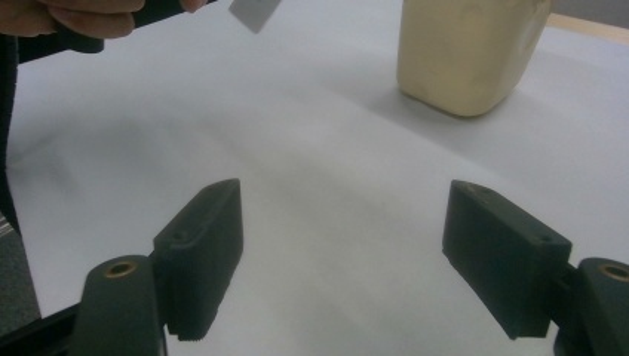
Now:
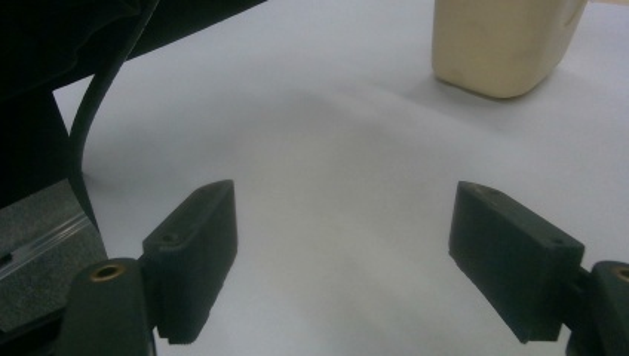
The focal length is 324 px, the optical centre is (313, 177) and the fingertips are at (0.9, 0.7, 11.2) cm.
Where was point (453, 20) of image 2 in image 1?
[419, 35]
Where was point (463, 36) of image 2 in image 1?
[428, 52]
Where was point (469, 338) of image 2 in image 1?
out of view
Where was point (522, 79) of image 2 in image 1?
[484, 98]
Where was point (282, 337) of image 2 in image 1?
out of view
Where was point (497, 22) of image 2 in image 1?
[462, 42]
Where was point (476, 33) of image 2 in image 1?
[441, 50]
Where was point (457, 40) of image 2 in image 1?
[422, 56]
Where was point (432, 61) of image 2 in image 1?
[397, 74]
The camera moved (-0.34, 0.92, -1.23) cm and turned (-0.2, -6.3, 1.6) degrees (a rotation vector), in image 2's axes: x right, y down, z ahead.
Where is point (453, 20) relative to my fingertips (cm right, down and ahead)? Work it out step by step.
Same point in image 1: (419, 35)
Lens distortion: small
Without the rotation = (419, 35) rotated by (0.2, 6.3, -1.6) degrees = (456, 24)
Disparity in y = 24 - 20 = 4 px, too small to triangulate
Estimated depth ≈ 23.7 cm
Right of the camera ≈ 10.3 cm
Down from the camera ≈ -11.7 cm
Offset = (right, down, depth) - fingertips = (10.3, -11.7, 23.7) - (0.9, 0.7, 11.2) = (9.4, -12.4, 12.5) cm
Is that point where the fingertips would close? no
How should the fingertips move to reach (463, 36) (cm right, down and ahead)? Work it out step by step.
Same point in image 1: (428, 52)
Lens distortion: small
Without the rotation = (428, 52) rotated by (0.2, 6.3, -1.6) degrees = (466, 41)
Disparity in y = 41 - 36 = 5 px, too small to triangulate
Estimated depth ≈ 23.9 cm
Right of the camera ≈ 11.2 cm
Down from the camera ≈ -10.6 cm
Offset = (right, down, depth) - fingertips = (11.2, -10.6, 23.9) - (0.9, 0.7, 11.2) = (10.3, -11.3, 12.7) cm
Is that point where the fingertips would close? no
